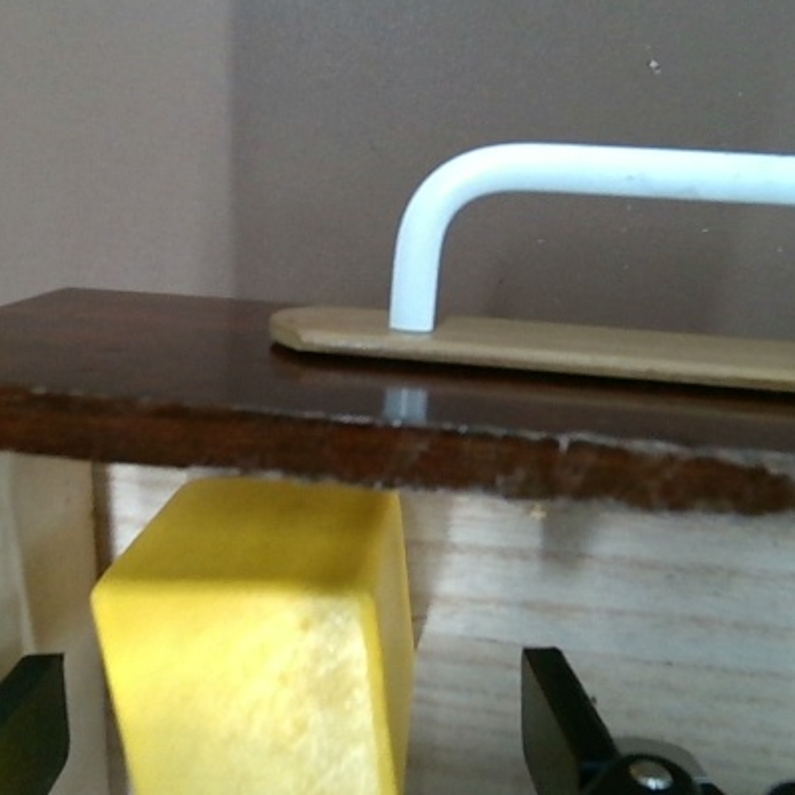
**Question:** Turning the picture 90 degrees clockwise into portrait, which half would hold the white U-shaped handle at (662, 190), the top or bottom?
(A) bottom (B) top
**Answer:** (A)

**Question:** Looking at a transparency of this image from its reverse side, is the yellow block at (260, 650) to the right or left?
(A) left (B) right
**Answer:** (B)

**Question:** Would nudging the camera leftward bring the yellow block at (260, 650) closer to the middle of the view?
(A) yes (B) no
**Answer:** (A)

**Question:** With y measured upward from the image's bottom edge, is the y of the white U-shaped handle at (662, 190) less than the y of the yellow block at (260, 650)?
(A) yes (B) no
**Answer:** (B)

**Question:** If pixel rows were numbered from the bottom of the photo upward, which of the white U-shaped handle at (662, 190) or the yellow block at (260, 650) would sit on a higher-numbered row?
(A) the white U-shaped handle (B) the yellow block
**Answer:** (A)

